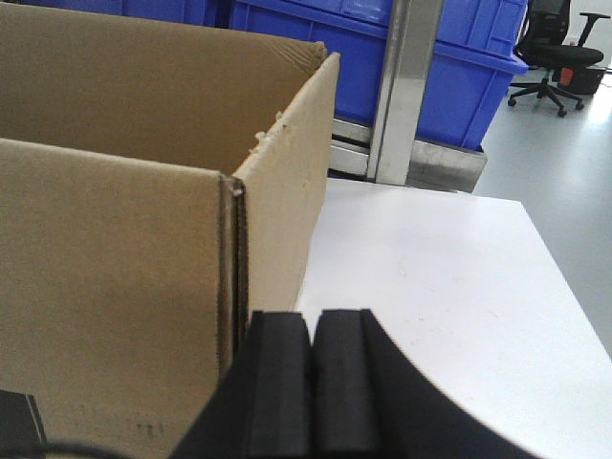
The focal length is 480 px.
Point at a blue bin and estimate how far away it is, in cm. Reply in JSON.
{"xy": [469, 81], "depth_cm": 72.3}
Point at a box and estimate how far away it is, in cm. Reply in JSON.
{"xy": [158, 224], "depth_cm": 17.2}
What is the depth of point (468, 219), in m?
0.672
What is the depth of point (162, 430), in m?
0.226
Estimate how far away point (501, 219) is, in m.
0.679
